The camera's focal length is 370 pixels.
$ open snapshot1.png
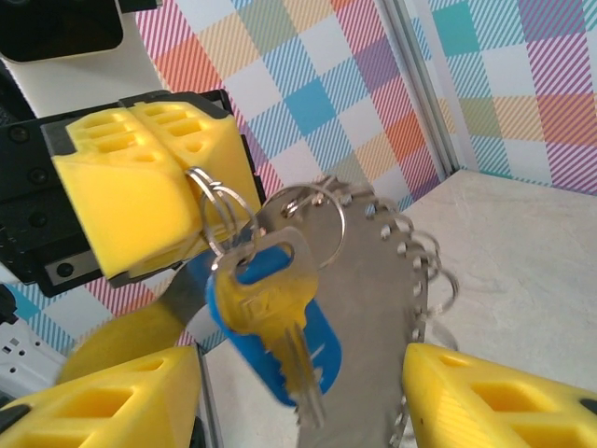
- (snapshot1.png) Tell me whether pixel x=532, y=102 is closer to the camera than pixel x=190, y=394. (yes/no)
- no
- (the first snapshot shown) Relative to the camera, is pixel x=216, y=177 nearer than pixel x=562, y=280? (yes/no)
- yes
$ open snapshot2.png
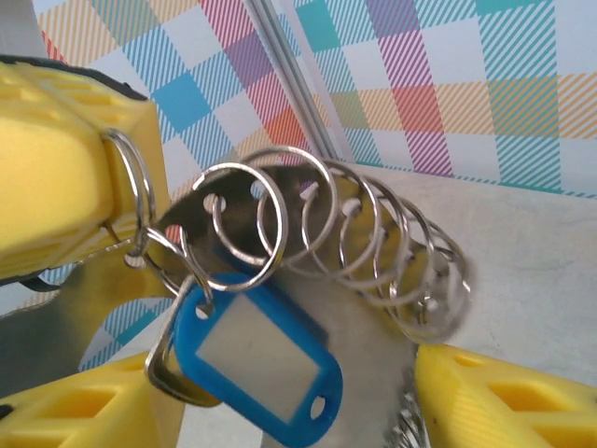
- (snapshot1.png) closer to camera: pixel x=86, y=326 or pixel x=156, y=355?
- pixel x=156, y=355
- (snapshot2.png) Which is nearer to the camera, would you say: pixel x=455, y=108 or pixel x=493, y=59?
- pixel x=493, y=59
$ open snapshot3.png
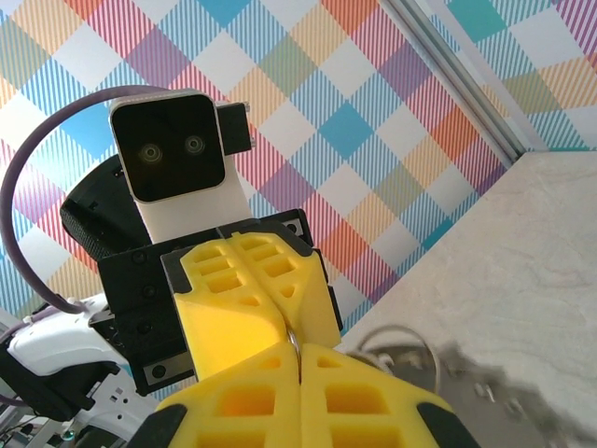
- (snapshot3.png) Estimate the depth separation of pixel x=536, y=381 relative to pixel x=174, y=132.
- about 26.3 centimeters
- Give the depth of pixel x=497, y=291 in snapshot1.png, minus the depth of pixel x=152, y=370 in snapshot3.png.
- 36.7 centimeters
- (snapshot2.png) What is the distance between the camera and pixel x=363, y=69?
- about 67.4 centimeters
